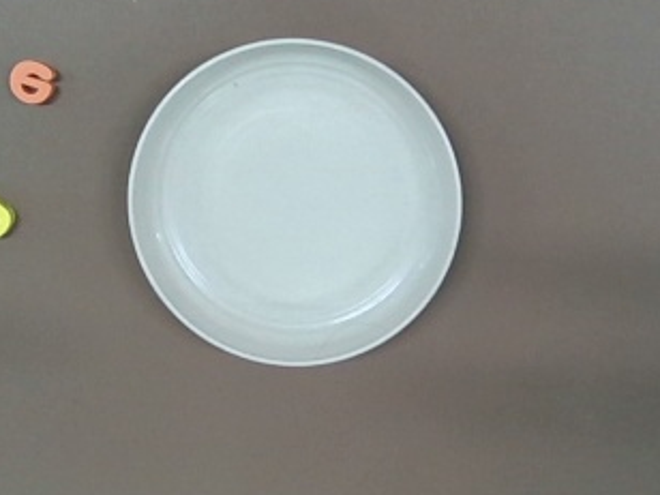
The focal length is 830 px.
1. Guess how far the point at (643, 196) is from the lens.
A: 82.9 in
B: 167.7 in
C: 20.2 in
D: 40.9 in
C
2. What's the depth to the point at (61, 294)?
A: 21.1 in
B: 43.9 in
A
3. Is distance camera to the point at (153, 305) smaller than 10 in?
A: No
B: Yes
A
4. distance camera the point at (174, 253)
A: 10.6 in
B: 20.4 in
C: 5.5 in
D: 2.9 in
B
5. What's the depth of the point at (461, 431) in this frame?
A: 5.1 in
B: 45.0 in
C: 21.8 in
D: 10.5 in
C
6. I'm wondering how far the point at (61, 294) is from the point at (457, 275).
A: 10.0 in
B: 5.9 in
A
